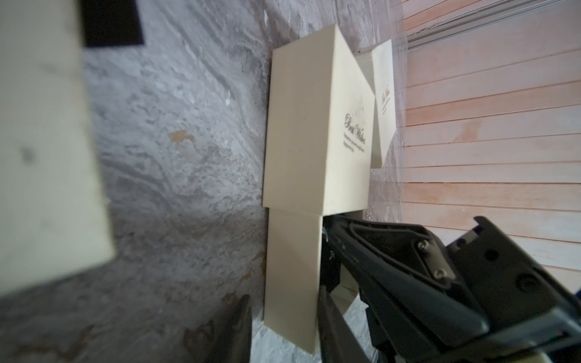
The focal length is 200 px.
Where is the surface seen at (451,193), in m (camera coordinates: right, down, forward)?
(0.525, 0.023, 0.641)

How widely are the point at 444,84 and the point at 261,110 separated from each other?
2.599 feet

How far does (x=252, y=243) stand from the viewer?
0.104m

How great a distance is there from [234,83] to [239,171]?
3.8 cm

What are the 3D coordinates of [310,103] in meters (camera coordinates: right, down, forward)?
(0.012, -0.036, 0.095)

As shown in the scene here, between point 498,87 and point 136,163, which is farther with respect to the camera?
point 498,87

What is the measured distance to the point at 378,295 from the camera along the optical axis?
4.11 inches

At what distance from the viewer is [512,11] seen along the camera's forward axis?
1.798 ft

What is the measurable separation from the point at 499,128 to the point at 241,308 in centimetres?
82.6

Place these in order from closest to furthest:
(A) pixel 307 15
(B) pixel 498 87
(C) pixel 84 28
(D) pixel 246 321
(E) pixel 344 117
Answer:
(C) pixel 84 28 → (D) pixel 246 321 → (E) pixel 344 117 → (A) pixel 307 15 → (B) pixel 498 87

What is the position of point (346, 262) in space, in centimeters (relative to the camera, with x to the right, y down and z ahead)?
(3.4, 3.9, 11.1)

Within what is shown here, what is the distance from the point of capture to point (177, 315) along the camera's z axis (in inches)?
2.91

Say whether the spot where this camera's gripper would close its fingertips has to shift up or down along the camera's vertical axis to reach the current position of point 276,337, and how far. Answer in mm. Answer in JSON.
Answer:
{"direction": "down", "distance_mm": 35}

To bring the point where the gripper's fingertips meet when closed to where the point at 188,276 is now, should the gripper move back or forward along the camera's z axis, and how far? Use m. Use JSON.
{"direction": "back", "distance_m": 0.018}

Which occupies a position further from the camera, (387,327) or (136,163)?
(387,327)

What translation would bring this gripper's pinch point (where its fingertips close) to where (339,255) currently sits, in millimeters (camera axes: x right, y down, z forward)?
(30, -14, 18)

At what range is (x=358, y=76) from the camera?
115 millimetres

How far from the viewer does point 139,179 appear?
2.50 inches

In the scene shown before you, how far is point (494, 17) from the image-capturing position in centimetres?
56.7

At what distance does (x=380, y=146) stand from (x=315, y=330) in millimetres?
145

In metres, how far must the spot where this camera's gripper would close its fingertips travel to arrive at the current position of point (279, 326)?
0.019

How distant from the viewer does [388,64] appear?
0.197 metres

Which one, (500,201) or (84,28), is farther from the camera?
(500,201)

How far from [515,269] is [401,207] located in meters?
0.544

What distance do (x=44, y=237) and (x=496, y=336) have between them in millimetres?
165

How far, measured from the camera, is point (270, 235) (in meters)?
0.108

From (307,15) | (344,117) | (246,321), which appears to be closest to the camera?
(246,321)
